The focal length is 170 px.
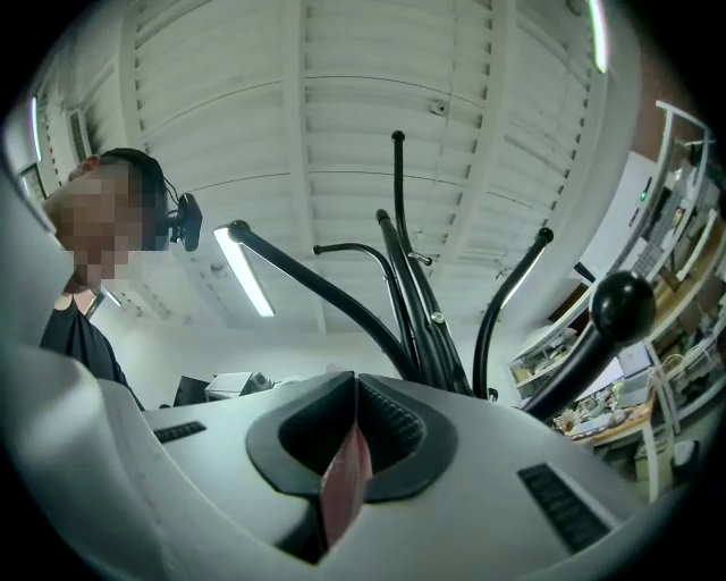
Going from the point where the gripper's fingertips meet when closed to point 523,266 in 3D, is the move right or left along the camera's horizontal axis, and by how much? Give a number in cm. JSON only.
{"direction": "right", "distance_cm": 17.9}

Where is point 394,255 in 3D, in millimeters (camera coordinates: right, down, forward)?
(42, -44, 232)

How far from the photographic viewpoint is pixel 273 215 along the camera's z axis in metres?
1.38

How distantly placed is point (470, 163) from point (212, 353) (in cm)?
392.2

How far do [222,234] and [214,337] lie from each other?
2.18 meters

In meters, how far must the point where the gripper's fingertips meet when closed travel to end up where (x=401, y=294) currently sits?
0.11

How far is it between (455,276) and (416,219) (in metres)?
1.01

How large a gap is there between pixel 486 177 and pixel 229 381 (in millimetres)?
1826

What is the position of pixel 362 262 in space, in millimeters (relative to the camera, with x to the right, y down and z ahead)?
(-16, -274, 1831)

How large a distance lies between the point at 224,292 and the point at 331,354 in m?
1.74

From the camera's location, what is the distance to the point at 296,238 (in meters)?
1.57

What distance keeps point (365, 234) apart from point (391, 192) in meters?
0.46

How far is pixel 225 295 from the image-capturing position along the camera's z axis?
6.685 feet

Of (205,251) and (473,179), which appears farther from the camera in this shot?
(205,251)

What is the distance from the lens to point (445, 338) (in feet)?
0.42

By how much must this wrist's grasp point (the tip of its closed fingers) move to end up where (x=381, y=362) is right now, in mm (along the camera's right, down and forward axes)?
(239, 920, 2018)

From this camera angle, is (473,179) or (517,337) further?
(517,337)

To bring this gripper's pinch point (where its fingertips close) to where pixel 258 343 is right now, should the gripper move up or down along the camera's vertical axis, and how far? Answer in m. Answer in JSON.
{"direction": "down", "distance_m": 0.773}

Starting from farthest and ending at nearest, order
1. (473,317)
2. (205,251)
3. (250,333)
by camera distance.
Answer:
(473,317) → (250,333) → (205,251)

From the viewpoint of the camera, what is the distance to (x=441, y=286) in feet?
7.12

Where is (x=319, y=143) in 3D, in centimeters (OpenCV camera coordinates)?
(-32.9, -106.9, 102.4)

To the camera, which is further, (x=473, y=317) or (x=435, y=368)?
(x=473, y=317)

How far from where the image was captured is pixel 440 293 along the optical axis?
226.6 centimetres

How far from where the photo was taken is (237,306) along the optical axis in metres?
2.21

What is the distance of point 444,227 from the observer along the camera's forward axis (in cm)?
158.0

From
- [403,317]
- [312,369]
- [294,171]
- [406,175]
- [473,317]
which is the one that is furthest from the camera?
[473,317]

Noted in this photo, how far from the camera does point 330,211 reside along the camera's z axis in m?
1.42
